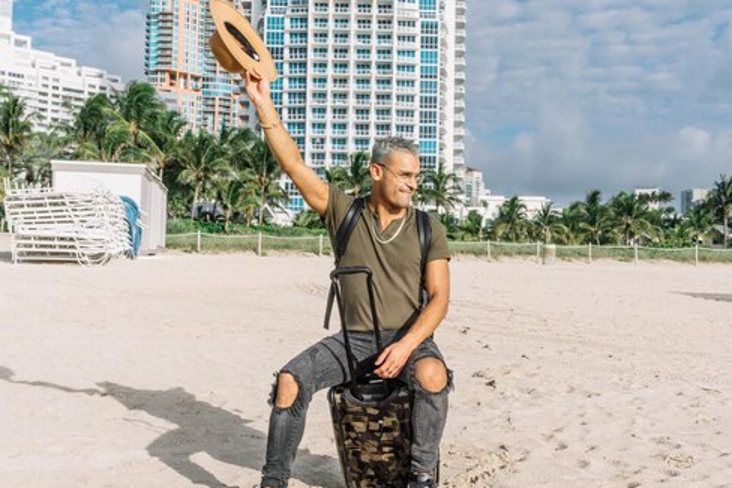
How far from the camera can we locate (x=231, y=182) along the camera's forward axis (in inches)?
2063

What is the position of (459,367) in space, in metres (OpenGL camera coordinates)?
(0.94, -1.24, -7.18)

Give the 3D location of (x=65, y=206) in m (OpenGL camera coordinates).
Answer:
(-7.39, 0.93, -18.04)

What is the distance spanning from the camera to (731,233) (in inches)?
2520

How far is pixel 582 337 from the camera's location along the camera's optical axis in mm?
9340

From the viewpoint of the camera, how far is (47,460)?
4137mm

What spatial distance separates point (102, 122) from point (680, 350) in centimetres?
4618

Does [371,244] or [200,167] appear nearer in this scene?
[371,244]

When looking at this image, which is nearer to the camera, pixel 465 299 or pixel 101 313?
pixel 101 313

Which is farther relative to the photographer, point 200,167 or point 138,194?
point 200,167

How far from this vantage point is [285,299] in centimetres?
1326

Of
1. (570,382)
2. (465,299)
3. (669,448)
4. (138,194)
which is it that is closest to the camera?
(669,448)

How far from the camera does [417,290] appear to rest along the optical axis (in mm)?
3400

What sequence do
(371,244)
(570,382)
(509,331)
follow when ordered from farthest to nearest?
(509,331) > (570,382) > (371,244)

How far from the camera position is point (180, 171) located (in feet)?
170

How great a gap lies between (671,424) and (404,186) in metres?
2.83

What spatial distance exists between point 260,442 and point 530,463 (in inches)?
66.3

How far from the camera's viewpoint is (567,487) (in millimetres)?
3531

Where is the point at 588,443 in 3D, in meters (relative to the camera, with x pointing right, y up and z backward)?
(1.37, -1.22, -4.35)

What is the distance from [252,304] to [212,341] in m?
3.79

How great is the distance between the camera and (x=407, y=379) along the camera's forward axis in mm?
3244

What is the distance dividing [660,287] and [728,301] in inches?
155

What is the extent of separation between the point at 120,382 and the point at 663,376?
193 inches
